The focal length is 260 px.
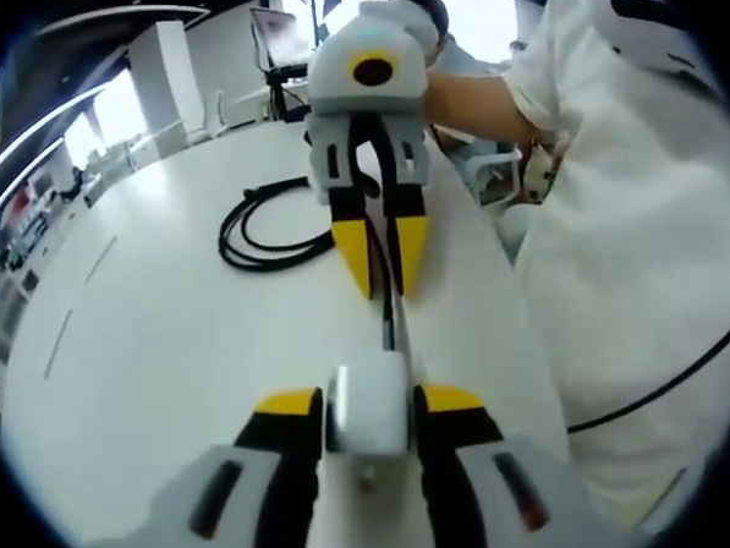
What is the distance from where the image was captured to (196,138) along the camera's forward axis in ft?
7.012

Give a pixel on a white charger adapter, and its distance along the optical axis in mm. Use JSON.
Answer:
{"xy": [369, 406], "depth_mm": 97}

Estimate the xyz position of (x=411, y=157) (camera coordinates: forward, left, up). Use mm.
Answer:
(155, -31, 77)

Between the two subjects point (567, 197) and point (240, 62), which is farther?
point (240, 62)

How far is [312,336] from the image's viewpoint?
15.8cm

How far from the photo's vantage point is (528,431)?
0.101 m

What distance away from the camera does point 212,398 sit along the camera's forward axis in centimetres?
13.1

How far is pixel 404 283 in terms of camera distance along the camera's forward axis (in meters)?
0.163

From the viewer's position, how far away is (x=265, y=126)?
565 millimetres

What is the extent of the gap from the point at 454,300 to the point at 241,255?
0.580 ft

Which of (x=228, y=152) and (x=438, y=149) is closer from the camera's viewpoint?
(x=438, y=149)

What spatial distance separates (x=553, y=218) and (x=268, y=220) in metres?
0.276

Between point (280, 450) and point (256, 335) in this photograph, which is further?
point (256, 335)

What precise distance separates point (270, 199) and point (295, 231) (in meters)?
0.081

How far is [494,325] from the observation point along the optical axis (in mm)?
149

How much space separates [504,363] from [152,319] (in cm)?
28.3

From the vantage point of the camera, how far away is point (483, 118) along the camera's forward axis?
0.242 m

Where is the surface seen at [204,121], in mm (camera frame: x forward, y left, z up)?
(2108, 1805, 1705)

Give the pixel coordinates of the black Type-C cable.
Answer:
[389,296]

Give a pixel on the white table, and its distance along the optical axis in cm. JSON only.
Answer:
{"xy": [174, 343], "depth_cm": 15.9}
